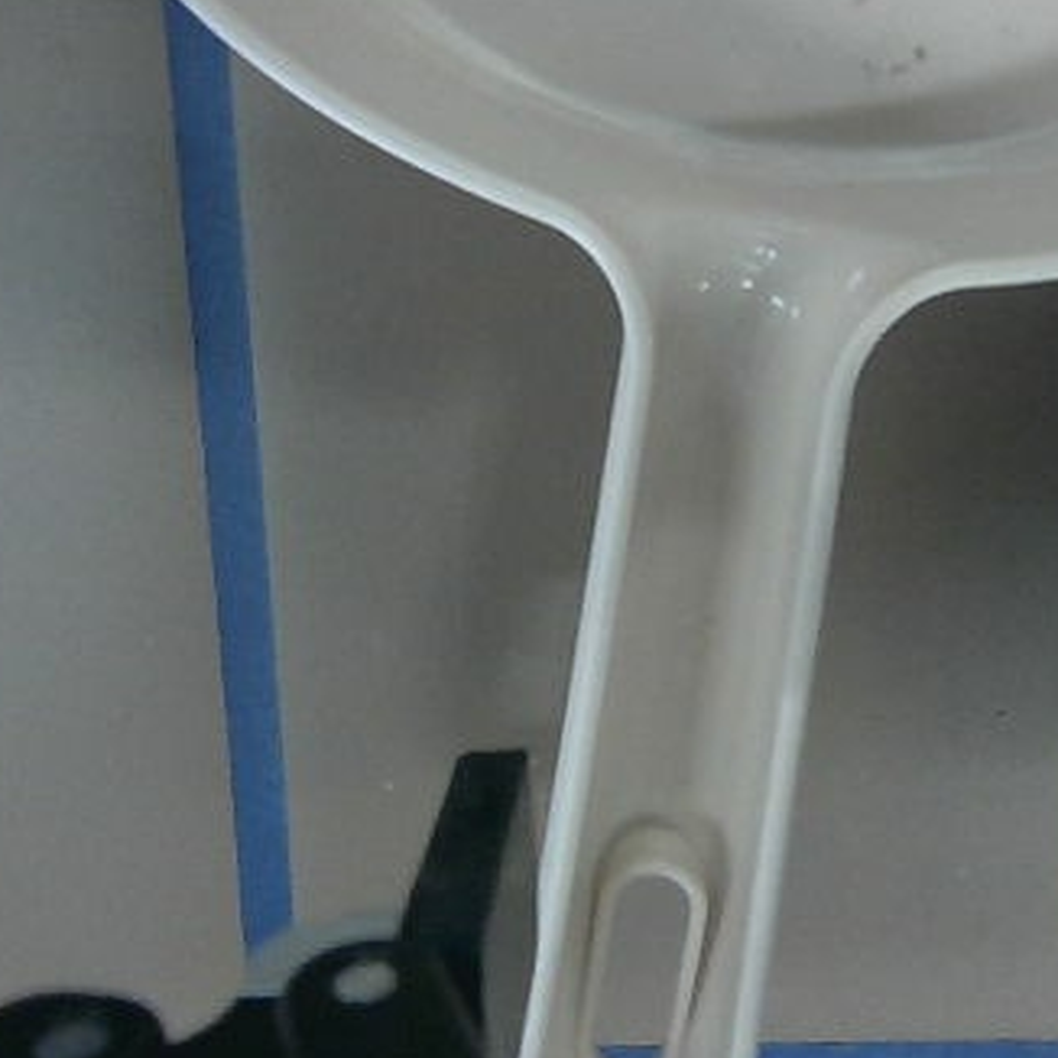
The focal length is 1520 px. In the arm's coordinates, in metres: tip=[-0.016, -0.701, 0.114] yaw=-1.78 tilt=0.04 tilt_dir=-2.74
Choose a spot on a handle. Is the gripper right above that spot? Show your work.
Handle: pixel (754, 332)
Spot straight below the gripper: (790, 660)
Offset right in the image ≈ -0.004 m
Offset up in the image ≈ 0.042 m
Image right, in the arm's axes = (cos(yaw), sin(yaw)) = (cos(-1.78), sin(-1.78)) = (-0.208, -0.978)
Image up, in the arm's axes = (-sin(yaw), cos(yaw)) = (0.978, -0.208)
Move = offset right × image right + offset up × image up = -0.004 × (-0.208, -0.978) + 0.042 × (0.978, -0.208) = (0.042, -0.005) m
New position = tip + move = (-0.016, -0.701) + (0.042, -0.005) = (0.026, -0.706) m
Distance to move = √(0.042² + (-0.005)²) = 0.042 m
Lined up (within 0.02 m)? 0.042 ≥ 0.02, so no
